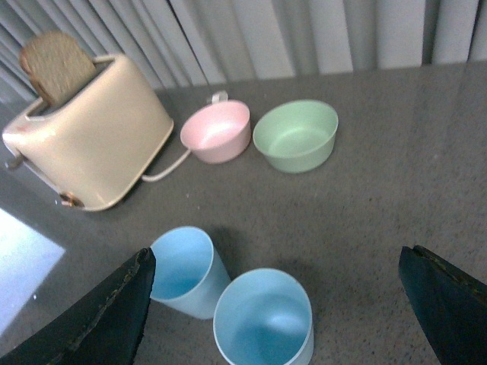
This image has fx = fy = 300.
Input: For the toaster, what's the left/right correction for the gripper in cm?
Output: Left by 22.8 cm
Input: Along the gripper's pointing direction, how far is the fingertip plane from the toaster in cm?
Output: ~32.0 cm
